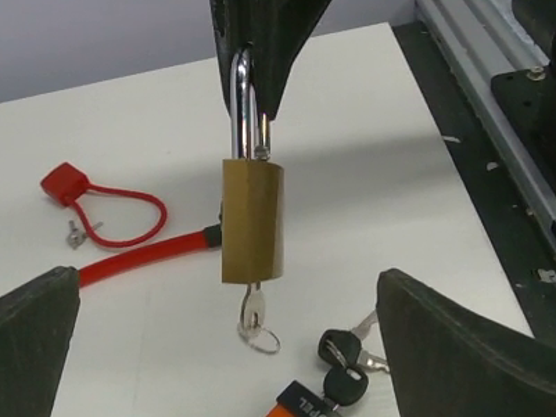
Cropping slivers off the image's upper edge, which object is lost sooner, the brass padlock or the small key at (344, 387)? the brass padlock
Seen from the camera, in which direction would pushing the brass padlock sideways first bring it nearer to the small key at (344, 387): right or left? right
Seen from the camera, in which direction would pushing the brass padlock sideways never bring it nearer to the small key at (344, 387): right or left? left
